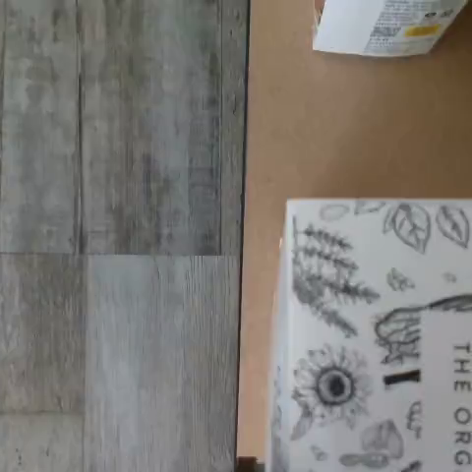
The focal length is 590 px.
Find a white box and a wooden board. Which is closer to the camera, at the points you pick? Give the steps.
White box: at (383, 29), depth ~ 25.7 cm
Wooden board: at (43, 289), depth ~ 36.5 cm
Compare the depths: 25.7 < 36.5
Answer: white box
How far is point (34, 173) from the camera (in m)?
0.367
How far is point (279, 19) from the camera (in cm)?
29.7
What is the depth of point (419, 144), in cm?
29.6
